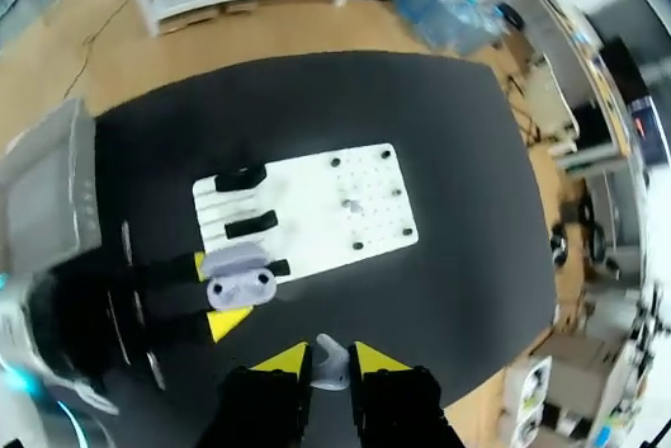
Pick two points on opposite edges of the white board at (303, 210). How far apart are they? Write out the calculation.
Actual size ≈ 15.7 cm
Edge pixels: (292, 159), (318, 272)
Apparent size = √((318 − 292)² + (272 − 159)²) = 116 px
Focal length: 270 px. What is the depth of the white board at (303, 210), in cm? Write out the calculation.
Depth = focal length × actual size ÷ apparent size = 270 × 15.7 ÷ 116 = 36.5 cm
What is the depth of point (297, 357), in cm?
8.9
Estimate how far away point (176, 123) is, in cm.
31.0
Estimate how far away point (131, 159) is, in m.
0.290
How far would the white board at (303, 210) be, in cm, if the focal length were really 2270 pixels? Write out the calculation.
Depth = focal length × actual size ÷ apparent size = 2270 × 15.7 ÷ 116 = 307.2 cm
